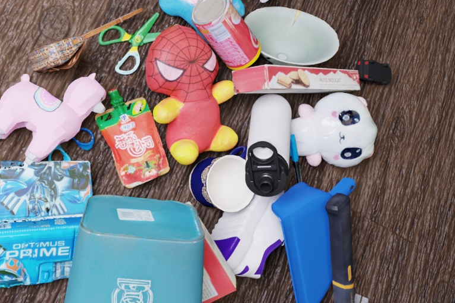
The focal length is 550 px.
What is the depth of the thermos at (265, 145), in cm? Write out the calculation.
Edges: (273, 94), (264, 196)
Physical size across the view: about 16.1 cm
Size in pixels = sqrt((273 - 264)^2 + (196 - 94)^2) = 102 px
Distance = focal length * physical size / size in pixels = 550 * 16.1 / 102 = 86.8 cm
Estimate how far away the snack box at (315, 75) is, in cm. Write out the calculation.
Edges: (232, 78), (360, 79)
Physical size across the view: about 21.8 cm
Size in pixels = sqrt((360 - 232)^2 + (79 - 78)^2) = 128 px
Distance = focal length * physical size / size in pixels = 550 * 21.8 / 128 = 93.7 cm
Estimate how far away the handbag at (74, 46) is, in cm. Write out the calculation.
Edges: (27, 56), (142, 10)
Physical size across the view: about 18.6 cm
Size in pixels = sqrt((142 - 27)^2 + (56 - 10)^2) = 124 px
Distance = focal length * physical size / size in pixels = 550 * 18.6 / 124 = 82.5 cm
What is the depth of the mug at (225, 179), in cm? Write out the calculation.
Edges: (236, 147), (236, 211)
Physical size across the view: about 10.4 cm
Size in pixels = 211 - 147 = 64 px
Distance = focal length * physical size / size in pixels = 550 * 10.4 / 64 = 89.4 cm
